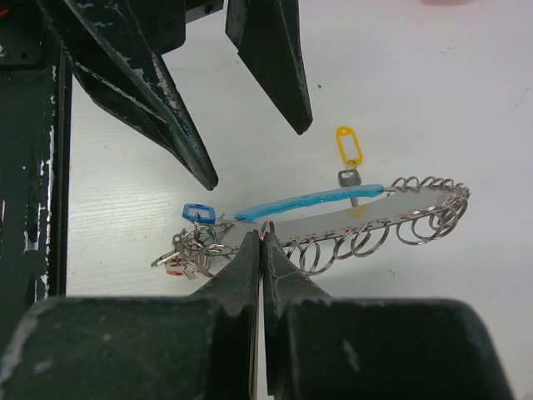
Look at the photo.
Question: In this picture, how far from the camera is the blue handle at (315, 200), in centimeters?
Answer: 32.8 centimeters.

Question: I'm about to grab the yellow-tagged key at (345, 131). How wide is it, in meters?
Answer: 0.024 meters.

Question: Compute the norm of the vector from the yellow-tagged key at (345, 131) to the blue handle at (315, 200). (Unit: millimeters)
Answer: 94 millimeters.

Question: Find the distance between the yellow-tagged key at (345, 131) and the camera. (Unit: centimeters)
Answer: 36.3 centimeters.

